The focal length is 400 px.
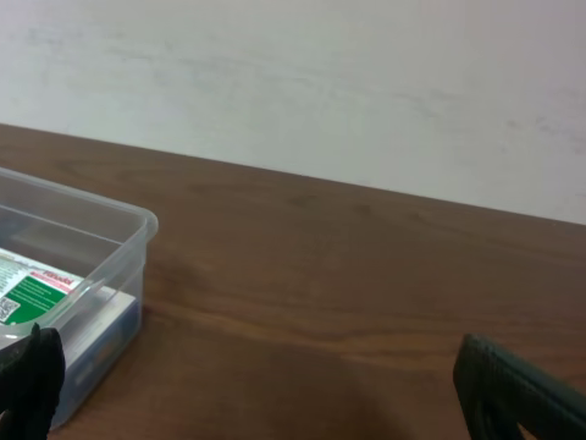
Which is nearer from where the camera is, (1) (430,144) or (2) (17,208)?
(2) (17,208)

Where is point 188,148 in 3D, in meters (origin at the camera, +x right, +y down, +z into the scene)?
(-0.165, -0.112, 0.611)

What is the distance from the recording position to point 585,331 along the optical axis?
0.409m

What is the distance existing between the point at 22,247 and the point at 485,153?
58.8 centimetres

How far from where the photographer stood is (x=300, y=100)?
569 millimetres

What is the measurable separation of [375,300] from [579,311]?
0.730 feet

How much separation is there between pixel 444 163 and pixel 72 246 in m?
0.508

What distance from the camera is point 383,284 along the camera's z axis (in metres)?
0.418

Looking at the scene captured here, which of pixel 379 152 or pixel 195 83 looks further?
pixel 379 152

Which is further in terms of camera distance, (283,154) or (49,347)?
(283,154)

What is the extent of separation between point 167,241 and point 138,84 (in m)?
0.287

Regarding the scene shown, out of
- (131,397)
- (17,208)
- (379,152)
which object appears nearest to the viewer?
(131,397)

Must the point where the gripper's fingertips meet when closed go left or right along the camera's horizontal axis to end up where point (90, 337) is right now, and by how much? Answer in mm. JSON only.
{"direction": "left", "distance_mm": 120}

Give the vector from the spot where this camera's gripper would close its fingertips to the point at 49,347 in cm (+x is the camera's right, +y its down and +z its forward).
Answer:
(-4.7, -0.5, -0.9)

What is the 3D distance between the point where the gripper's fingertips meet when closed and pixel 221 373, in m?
0.212

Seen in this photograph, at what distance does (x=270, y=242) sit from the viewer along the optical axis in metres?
0.447

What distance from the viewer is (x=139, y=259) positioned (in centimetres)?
26.6

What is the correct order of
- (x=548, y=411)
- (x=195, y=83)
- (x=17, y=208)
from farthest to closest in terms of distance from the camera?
(x=195, y=83) > (x=17, y=208) > (x=548, y=411)

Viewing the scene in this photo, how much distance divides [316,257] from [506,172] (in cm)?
34.7

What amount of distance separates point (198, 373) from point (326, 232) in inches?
9.85

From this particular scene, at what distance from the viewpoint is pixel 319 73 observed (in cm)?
55.0

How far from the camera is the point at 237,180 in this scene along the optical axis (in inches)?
22.51

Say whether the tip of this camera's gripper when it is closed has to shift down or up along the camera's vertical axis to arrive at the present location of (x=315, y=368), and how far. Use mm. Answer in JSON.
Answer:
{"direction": "down", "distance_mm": 79}

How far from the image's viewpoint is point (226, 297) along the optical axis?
358mm

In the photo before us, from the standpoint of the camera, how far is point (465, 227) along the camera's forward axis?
22.20 inches

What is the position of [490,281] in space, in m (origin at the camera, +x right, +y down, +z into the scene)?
(0.216, 0.068, 0.455)

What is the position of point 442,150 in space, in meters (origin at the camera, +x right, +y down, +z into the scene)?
(0.215, -0.100, 0.593)
